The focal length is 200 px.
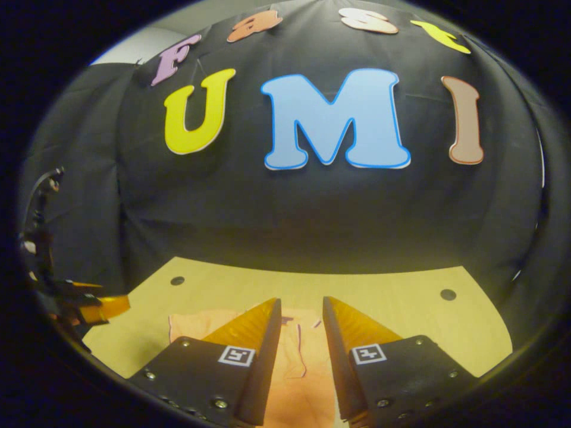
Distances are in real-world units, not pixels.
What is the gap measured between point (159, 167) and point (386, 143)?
2.474 ft

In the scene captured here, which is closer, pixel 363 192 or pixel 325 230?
pixel 363 192

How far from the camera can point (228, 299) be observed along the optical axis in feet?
1.500

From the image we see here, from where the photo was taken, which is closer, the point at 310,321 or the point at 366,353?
the point at 366,353

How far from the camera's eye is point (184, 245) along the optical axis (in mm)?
674

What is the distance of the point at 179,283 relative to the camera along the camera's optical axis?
0.516 m

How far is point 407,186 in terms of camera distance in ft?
1.332

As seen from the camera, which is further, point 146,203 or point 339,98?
point 146,203

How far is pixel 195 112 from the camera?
19.81 inches

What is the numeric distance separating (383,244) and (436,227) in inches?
6.85

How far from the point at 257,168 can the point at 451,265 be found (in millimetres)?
722

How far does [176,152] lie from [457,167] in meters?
0.872

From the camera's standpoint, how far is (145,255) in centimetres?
78.7

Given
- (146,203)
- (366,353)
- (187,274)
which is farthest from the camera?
(146,203)

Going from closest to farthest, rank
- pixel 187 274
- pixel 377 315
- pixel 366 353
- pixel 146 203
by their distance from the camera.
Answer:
1. pixel 366 353
2. pixel 377 315
3. pixel 187 274
4. pixel 146 203

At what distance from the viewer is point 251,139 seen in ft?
1.600

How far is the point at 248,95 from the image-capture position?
45.5 cm

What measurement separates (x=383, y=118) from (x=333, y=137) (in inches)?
5.64

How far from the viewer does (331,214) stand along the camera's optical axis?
0.489 meters

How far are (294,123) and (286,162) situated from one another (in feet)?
0.399

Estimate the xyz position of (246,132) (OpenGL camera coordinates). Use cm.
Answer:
(-11.4, 26.0, -48.6)

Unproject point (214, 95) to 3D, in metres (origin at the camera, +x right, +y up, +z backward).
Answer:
(-0.240, 0.435, -0.471)

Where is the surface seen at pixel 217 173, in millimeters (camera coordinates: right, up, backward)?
(-206, 138, -542)
